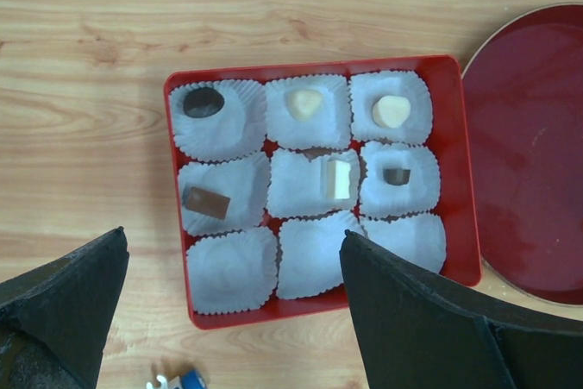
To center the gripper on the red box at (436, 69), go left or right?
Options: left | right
right
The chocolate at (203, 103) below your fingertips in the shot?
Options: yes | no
no
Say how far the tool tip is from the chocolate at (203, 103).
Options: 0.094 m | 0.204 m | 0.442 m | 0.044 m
0.204 m
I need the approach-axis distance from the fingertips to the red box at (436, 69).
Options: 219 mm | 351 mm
219 mm
